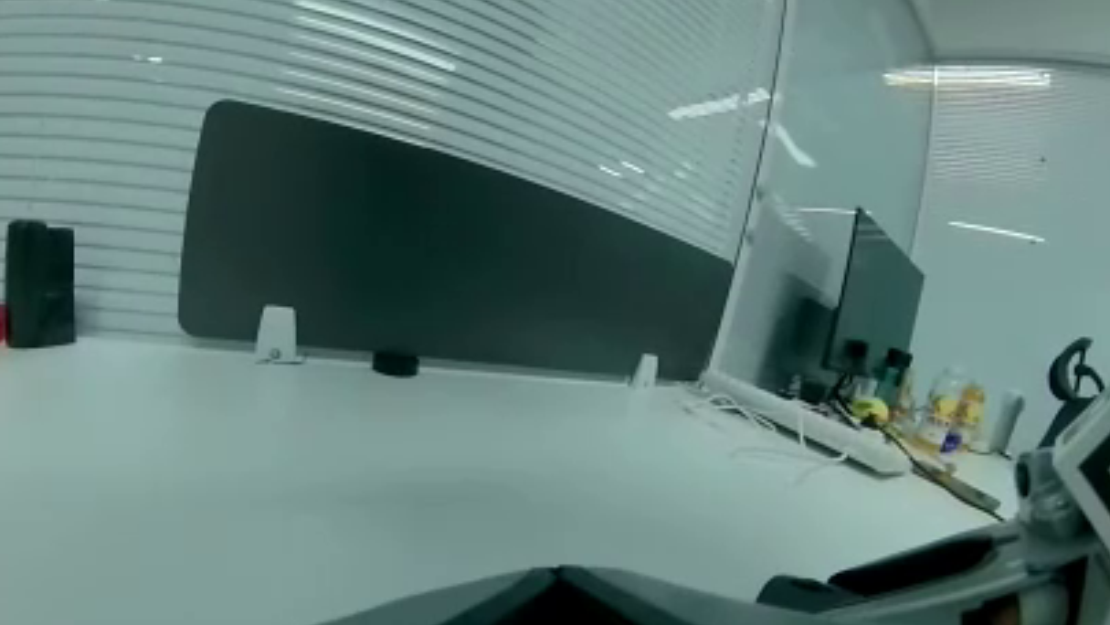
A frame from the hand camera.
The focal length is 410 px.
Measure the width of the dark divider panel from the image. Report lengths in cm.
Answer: About 23.6 cm
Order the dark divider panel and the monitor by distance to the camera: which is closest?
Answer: The dark divider panel
